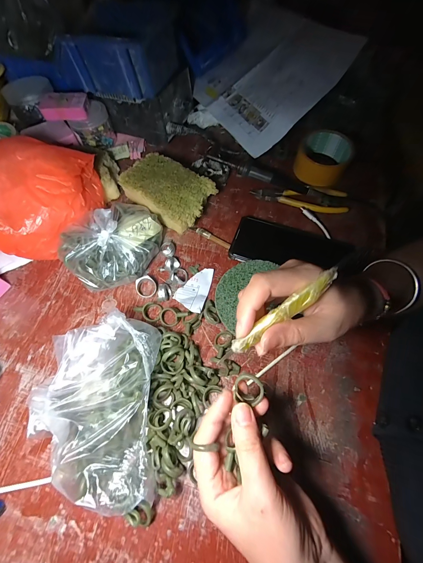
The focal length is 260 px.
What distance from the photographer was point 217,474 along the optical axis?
0.674ft

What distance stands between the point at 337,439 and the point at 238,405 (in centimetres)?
14.9

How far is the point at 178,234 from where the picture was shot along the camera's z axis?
39.6 cm

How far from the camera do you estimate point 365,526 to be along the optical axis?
239mm

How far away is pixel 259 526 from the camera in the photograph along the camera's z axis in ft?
0.56

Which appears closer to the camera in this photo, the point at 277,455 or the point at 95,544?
the point at 277,455

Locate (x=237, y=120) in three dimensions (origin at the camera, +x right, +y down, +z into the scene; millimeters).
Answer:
(47, -285, 451)

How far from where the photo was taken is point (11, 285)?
0.36 m

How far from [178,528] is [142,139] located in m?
0.57

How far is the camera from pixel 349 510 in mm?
244

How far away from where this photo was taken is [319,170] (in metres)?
0.43

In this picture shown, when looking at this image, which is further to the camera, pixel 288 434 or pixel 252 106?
pixel 252 106

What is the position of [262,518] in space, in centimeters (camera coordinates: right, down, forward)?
(3.4, 15.7, 16.9)

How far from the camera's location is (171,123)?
18.41 inches

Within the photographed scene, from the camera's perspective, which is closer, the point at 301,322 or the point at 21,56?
the point at 301,322

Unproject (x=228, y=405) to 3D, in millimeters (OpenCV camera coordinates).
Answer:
(14, 104, 214)

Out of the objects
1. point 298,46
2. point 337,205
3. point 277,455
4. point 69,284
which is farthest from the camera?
point 298,46

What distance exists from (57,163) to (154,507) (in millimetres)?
407

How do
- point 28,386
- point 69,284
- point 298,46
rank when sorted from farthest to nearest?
point 298,46
point 69,284
point 28,386

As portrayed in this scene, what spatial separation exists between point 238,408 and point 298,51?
1.933 ft

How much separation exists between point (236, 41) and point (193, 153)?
0.25 meters

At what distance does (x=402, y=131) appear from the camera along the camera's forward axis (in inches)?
24.94

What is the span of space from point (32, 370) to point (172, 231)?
0.847ft
